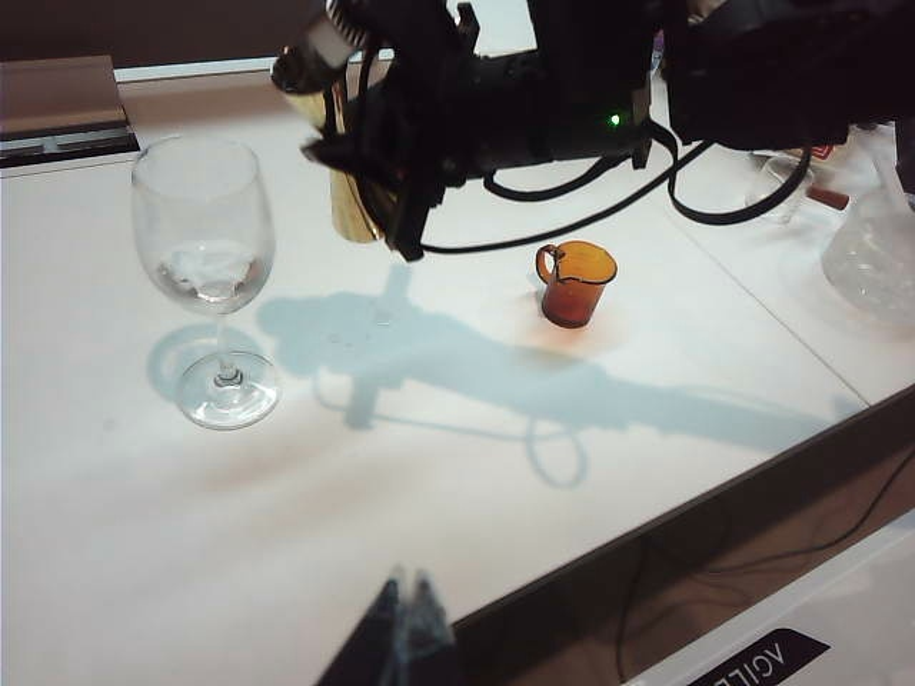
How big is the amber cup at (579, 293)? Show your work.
Real span: about 7.6 cm
Opposite edges: (573, 242), (584, 323)
Span in the image = sqrt((584 - 573)^2 + (323 - 242)^2) = 82 px
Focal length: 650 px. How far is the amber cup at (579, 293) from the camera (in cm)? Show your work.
Distance from the camera = focal length * real span / span in the image = 650 * 7.6 / 82 = 60.2 cm
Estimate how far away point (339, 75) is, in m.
0.34
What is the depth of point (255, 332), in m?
0.55
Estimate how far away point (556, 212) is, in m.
0.73
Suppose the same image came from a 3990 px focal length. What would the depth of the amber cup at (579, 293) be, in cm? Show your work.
Distance from the camera = focal length * real span / span in the image = 3990 * 7.6 / 82 = 369.8 cm
